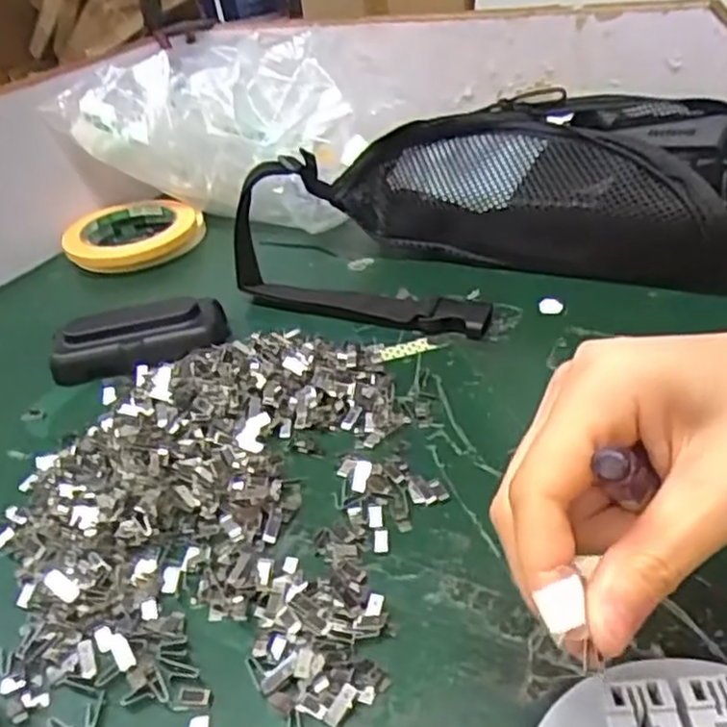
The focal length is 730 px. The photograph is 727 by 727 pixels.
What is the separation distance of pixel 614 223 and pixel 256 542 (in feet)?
0.903

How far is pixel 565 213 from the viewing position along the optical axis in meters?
0.443

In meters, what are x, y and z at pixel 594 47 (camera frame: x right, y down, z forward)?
(0.162, -0.222, 0.514)

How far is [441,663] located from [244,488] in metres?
0.125

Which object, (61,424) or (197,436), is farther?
(61,424)

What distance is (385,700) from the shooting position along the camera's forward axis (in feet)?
0.832

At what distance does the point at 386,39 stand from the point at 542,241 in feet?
0.773

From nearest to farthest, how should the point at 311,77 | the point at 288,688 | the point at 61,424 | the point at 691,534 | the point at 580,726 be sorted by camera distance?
the point at 691,534 < the point at 580,726 < the point at 288,688 < the point at 61,424 < the point at 311,77

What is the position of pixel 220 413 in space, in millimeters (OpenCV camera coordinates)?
(-74, 26, 378)

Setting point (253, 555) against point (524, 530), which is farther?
point (253, 555)

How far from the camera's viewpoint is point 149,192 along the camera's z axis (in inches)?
24.73

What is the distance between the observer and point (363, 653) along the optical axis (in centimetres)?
26.8

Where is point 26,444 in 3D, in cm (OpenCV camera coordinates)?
(-18.6, 4.5, 40.3)

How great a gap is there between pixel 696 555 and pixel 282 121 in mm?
452

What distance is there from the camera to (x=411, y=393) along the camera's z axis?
1.295ft

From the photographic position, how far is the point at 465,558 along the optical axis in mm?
300

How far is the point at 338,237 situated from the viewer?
559 millimetres

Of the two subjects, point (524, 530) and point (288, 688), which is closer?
point (524, 530)

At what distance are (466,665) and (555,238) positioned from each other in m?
0.282

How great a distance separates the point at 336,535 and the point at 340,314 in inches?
7.27

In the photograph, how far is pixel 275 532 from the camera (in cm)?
32.4

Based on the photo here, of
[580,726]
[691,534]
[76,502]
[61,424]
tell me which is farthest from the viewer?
[61,424]

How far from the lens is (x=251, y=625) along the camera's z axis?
0.284 m
